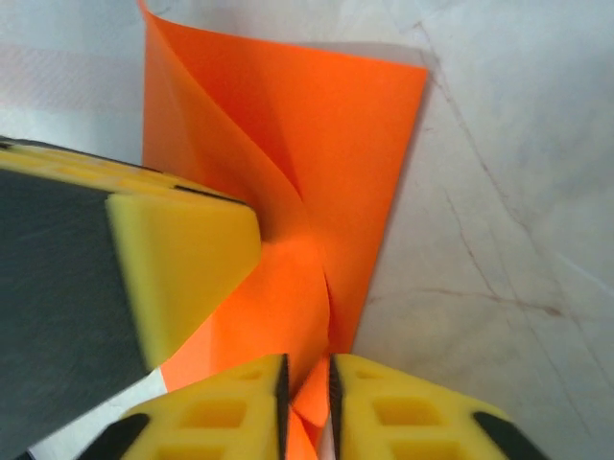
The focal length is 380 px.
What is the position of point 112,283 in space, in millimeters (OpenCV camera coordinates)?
(-33, 9, 65)

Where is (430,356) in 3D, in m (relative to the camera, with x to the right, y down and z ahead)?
(0.028, 0.028, 0.083)

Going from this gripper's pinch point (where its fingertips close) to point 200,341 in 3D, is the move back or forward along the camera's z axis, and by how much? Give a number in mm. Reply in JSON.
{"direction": "forward", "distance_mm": 40}

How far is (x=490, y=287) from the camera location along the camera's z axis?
0.072m

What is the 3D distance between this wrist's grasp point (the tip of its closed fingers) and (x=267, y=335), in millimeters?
22

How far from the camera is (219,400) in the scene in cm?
6.9

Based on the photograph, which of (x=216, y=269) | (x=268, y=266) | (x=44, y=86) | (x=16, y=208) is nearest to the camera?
(x=16, y=208)

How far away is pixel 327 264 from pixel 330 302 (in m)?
0.010

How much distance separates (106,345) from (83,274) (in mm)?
14

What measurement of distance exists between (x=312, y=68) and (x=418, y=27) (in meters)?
0.024

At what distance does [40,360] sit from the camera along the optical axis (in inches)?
2.38

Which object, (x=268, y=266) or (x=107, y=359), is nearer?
(x=107, y=359)

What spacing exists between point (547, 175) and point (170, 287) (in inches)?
2.75

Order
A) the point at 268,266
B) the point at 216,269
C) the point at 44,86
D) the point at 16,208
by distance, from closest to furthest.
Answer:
the point at 16,208 < the point at 216,269 < the point at 268,266 < the point at 44,86

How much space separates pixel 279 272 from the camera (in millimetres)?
102

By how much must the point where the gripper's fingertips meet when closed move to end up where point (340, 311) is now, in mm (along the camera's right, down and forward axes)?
(8, -15, 1)

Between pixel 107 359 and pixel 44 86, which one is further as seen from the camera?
pixel 44 86

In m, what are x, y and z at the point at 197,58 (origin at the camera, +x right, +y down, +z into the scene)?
(-0.029, -0.048, 0.104)

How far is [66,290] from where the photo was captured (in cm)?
6.1

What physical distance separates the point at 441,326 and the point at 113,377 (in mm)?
66

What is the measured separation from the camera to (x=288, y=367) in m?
0.096

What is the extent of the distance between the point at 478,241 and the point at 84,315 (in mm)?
72

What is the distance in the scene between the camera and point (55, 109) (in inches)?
6.60

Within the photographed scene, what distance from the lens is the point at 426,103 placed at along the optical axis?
0.237ft

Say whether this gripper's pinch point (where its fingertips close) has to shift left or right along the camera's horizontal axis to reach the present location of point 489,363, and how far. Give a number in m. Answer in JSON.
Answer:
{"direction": "right", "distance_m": 0.036}

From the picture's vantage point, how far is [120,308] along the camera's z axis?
0.218 feet

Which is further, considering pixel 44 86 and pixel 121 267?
pixel 44 86
